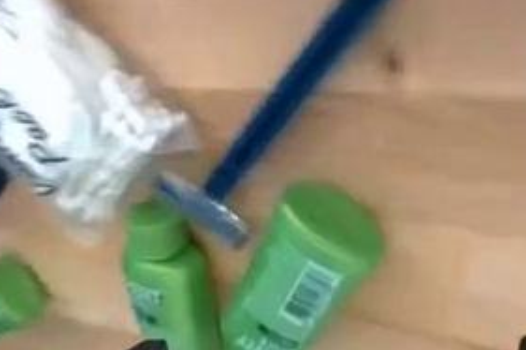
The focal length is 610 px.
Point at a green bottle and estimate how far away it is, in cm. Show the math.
Pixel: (321, 251)
Edges: (251, 266), (335, 307)
Size in the image = √((335 - 251)² + (307 - 266)²) = 93 px
True size ≈ 3.0 cm
Depth = focal length · true size / size in the image = 610 · 3.0 / 93 = 19.7 cm
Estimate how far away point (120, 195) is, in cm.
25.3
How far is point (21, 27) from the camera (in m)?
0.193
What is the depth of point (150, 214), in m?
0.240
